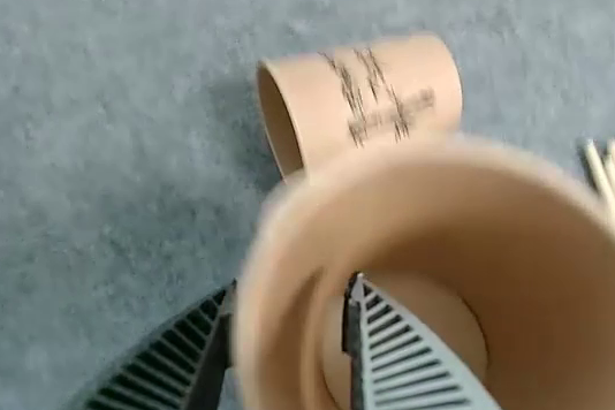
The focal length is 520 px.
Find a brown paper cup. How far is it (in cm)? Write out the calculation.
Location: (393, 90)
Opposite edges: (265, 120), (459, 78)
Size in the image = √((459 - 265)² + (120 - 78)²) = 198 px
Real size ≈ 10.5 cm
Depth = focal length · real size / size in the image = 520 · 10.5 / 198 = 27.6 cm
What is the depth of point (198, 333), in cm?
11.8
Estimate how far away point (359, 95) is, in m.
0.248
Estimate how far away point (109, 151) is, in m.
0.322
